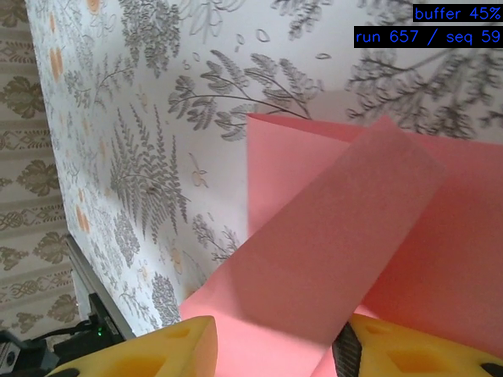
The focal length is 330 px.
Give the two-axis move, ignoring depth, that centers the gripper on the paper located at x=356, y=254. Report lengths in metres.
0.020 m to the right, 0.025 m up
